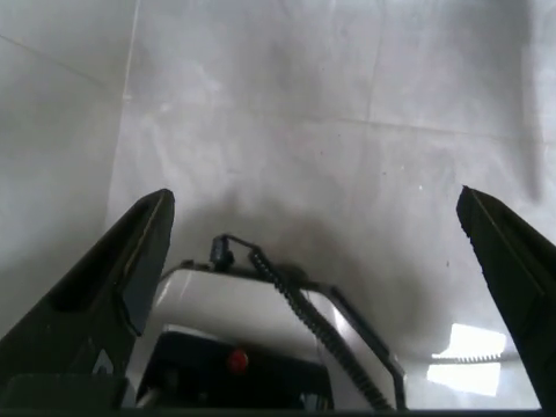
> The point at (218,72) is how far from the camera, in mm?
Somewhere near 780 mm.
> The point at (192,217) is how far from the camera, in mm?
Somewhere near 820 mm.
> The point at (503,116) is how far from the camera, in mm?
Somewhere near 634 mm.
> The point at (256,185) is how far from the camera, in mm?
Somewhere near 770 mm.
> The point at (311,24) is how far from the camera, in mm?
Somewhere near 712 mm.
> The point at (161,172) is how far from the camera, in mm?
Somewhere near 848 mm.
